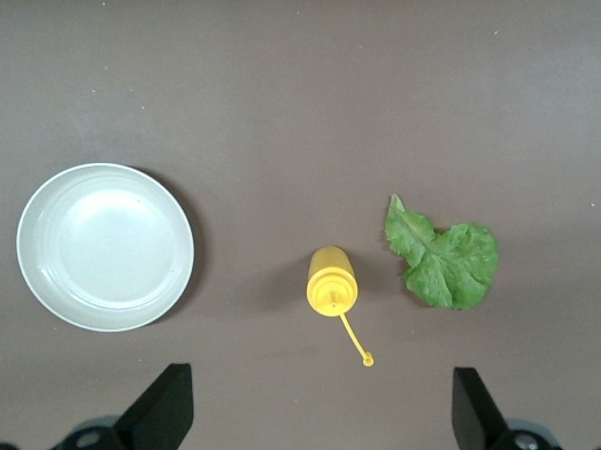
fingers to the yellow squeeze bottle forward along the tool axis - 24 cm
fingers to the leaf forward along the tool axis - 38 cm
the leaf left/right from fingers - 14 cm to the right
